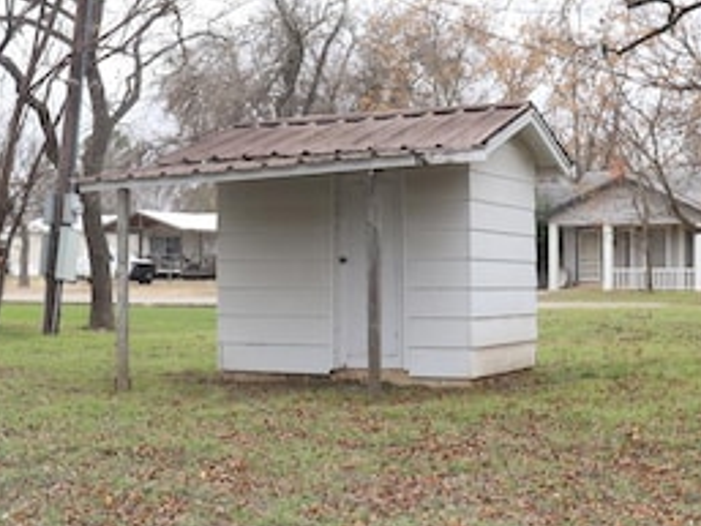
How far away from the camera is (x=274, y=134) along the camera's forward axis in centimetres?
1204

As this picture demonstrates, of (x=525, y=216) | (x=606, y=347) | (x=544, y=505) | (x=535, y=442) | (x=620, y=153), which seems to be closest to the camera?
(x=544, y=505)

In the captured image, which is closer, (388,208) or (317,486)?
(317,486)

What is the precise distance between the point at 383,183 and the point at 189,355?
13.5 ft

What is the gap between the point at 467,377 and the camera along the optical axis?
11.2 meters

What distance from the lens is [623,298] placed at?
3353 cm

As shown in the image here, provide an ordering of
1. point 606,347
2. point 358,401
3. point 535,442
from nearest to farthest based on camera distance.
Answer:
point 535,442 → point 358,401 → point 606,347

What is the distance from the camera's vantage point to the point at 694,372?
40.7ft

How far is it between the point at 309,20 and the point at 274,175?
18.0 m

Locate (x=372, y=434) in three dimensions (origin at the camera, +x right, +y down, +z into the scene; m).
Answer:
(0.14, 1.09, 8.65)

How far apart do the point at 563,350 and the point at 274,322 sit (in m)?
4.39

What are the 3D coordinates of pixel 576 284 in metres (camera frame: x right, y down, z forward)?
(7.42, 0.69, 44.60)

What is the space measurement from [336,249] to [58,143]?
949 cm

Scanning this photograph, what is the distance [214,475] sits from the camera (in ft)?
23.6

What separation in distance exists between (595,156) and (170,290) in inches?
561

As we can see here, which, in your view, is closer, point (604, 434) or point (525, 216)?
point (604, 434)

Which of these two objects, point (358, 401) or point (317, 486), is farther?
point (358, 401)

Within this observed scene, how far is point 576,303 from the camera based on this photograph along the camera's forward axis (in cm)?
2911

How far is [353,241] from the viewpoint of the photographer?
1167 centimetres

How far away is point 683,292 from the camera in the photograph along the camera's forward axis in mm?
38338

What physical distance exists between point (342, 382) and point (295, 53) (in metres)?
16.0

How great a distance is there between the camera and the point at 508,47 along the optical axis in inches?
1499

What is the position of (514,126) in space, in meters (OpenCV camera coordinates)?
(1.36, -1.14, 11.22)
